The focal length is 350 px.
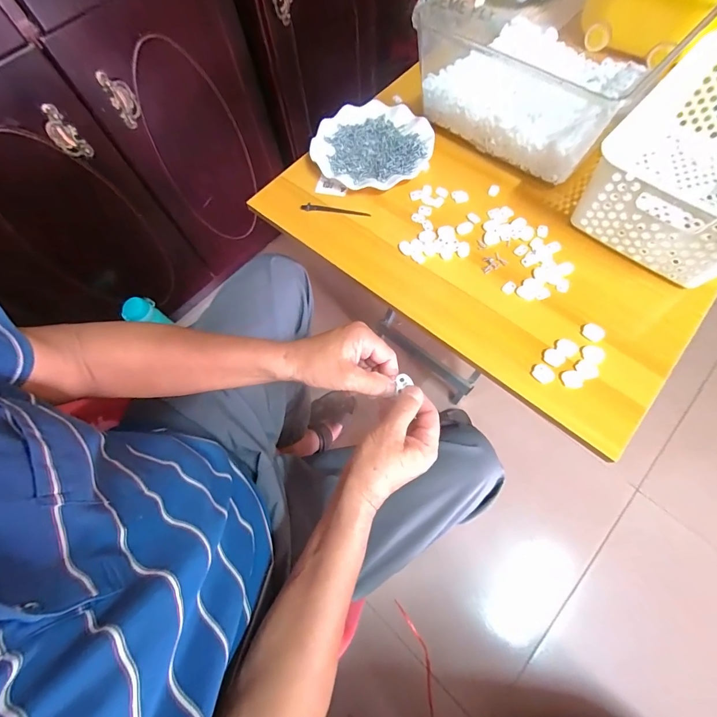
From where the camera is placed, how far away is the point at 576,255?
0.473m

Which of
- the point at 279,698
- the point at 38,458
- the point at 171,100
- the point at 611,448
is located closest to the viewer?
the point at 38,458

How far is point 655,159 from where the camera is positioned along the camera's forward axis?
1.727 ft

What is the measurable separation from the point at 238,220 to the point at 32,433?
82.6 centimetres

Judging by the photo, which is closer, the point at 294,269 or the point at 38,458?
the point at 38,458

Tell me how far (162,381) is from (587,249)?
55.8 centimetres

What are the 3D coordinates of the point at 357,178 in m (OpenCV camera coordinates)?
(-0.002, -0.273, 0.533)

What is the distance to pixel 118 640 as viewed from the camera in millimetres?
190

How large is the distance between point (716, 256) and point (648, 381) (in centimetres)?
15.3

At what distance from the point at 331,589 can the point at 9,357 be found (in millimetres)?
318

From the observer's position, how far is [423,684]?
0.706m

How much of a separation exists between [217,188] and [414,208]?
0.558 meters

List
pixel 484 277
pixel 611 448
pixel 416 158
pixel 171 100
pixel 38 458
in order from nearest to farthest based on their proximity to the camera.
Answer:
pixel 38 458 < pixel 611 448 < pixel 484 277 < pixel 416 158 < pixel 171 100

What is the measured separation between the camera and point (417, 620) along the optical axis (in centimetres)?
78.5

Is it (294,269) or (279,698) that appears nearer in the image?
(279,698)

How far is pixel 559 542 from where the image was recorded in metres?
0.801

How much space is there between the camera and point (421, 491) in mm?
442

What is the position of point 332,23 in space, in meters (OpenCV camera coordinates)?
(-0.058, -0.763, 0.798)

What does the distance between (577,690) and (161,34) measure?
1.418 m

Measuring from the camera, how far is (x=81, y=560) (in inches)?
8.48

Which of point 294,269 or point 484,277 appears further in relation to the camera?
point 294,269

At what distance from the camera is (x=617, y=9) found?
0.587 metres

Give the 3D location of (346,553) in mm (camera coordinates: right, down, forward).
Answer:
(-11, 173, 310)
